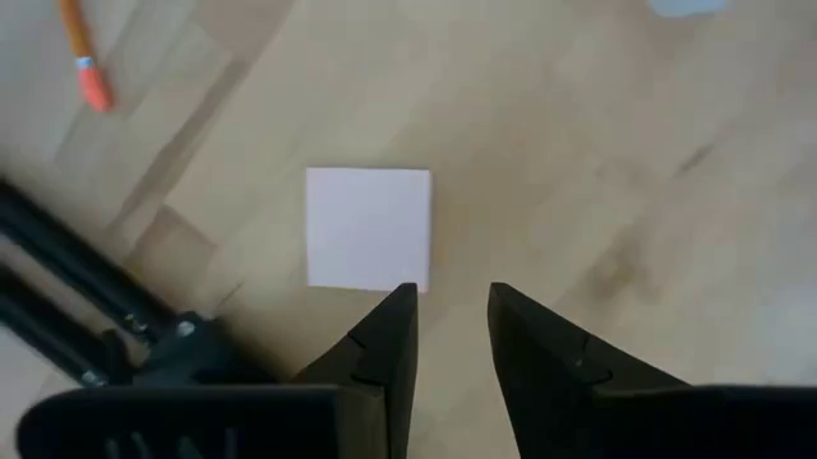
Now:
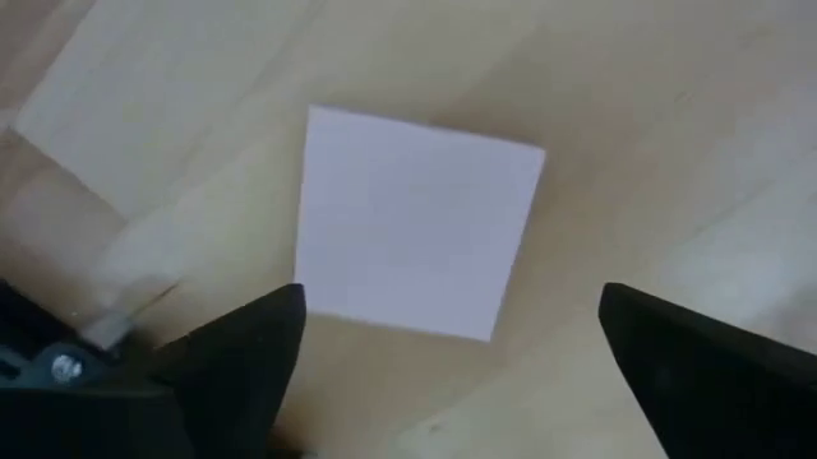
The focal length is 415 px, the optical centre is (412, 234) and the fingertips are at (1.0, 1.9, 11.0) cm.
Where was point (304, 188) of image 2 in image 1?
[307, 214]
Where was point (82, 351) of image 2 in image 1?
[194, 318]
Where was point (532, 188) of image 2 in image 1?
[427, 196]
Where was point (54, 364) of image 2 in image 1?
[178, 326]
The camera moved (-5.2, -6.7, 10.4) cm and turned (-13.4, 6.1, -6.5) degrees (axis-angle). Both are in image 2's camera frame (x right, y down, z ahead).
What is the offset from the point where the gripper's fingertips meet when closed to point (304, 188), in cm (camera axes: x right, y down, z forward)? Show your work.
Same point in image 1: (307, 214)
Lens distortion: small
Without the rotation = (307, 214) rotated by (13.4, -6.1, 6.5) degrees = (262, 96)
Shift in y = 96 − 188 = -92 px
Pixels from centre = 96 − 234 = -138 px
Depth = (focal length × move down − pixels from centre × move ahead) / shift = (415 × (-6.7) − (-138) × 10.4) / (-92) = (-2780.5 − (-1435.2)) / (-92) = -1345.3 / (-92) = 14.6 cm
Right of the camera = (x − centre x) × depth / focal length = (304 − 412) × 14.6 / 415 = -3.8 cm
Down from the camera = (y − centre y) × depth / focal length = (188 − 234) × 14.6 / 415 = -1.6 cm
Offset = (right, down, depth) − fingertips = (-3.8, -1.6, 14.6) − (1.0, 1.9, 11.0) = (-4.8, -3.5, 3.6) cm
Between the fingers? no
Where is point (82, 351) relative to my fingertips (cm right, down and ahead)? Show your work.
Same point in image 1: (194, 318)
Lens distortion: small
Without the rotation = (194, 318) rotated by (13.4, -6.1, 6.5) degrees = (134, 193)
Shift in y = 193 − 351 = -158 px
Pixels from centre = 193 − 234 = -41 px
Depth = (focal length × move down − pixels from centre × move ahead) / shift = (415 × (-6.7) − (-41) × 10.4) / (-158) = (-2780.5 − (-426.4)) / (-158) = -2354.1 / (-158) = 14.9 cm
Right of the camera ≈ -12.0 cm
Down from the camera ≈ 4.3 cm
Offset = (right, down, depth) − fingertips = (-12.0, 4.3, 14.9) − (1.0, 1.9, 11.0) = (-13.0, 2.4, 3.9) cm
Between the fingers? no
